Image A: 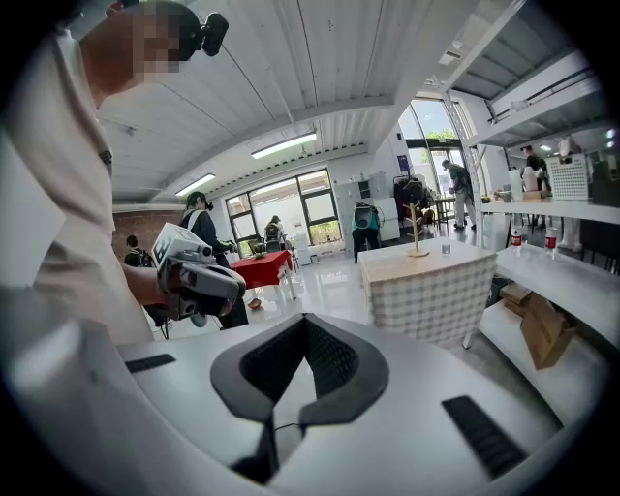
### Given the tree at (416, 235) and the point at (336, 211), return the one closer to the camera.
tree at (416, 235)

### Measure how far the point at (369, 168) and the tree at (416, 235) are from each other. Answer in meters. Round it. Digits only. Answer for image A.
3.6

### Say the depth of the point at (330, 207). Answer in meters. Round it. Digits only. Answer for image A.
4.4

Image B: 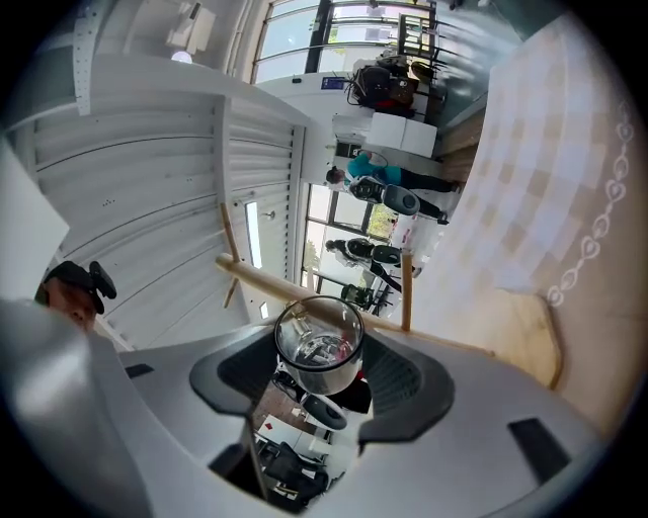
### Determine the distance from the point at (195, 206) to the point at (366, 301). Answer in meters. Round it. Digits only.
4.0

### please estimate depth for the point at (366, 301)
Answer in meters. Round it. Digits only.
3.8

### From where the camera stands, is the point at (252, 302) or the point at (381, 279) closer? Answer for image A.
point at (381, 279)

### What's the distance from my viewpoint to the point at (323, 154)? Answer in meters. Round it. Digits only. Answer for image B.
2.9

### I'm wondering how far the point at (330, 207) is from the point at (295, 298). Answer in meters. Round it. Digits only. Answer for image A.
3.0

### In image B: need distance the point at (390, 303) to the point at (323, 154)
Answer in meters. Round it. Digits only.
3.5

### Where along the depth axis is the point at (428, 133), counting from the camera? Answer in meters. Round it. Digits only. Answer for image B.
1.7

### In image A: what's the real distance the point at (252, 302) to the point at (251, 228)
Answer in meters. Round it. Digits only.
3.1

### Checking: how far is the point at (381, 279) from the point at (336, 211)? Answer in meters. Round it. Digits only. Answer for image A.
3.9

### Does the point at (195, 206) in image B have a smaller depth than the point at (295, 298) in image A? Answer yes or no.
yes

